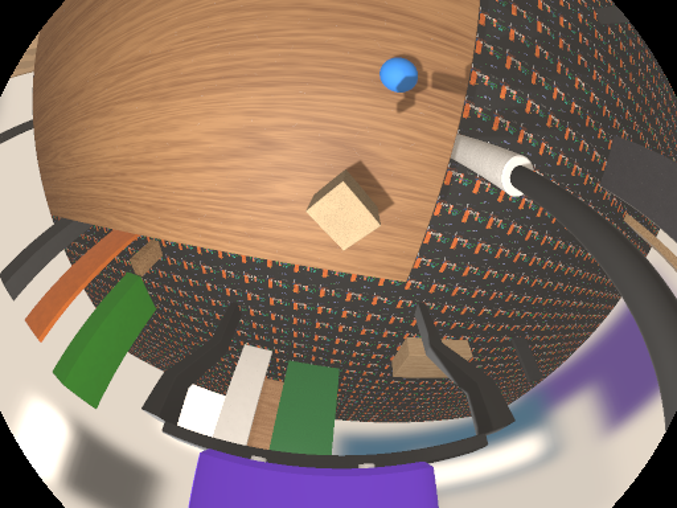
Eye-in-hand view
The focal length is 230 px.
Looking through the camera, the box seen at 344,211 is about 36.7 cm away.
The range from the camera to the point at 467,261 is 145.9 cm.
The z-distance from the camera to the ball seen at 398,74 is 25.8 cm.
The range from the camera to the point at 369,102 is 33.5 cm.
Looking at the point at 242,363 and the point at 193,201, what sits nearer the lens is the point at 193,201.
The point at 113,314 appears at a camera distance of 143.4 cm.
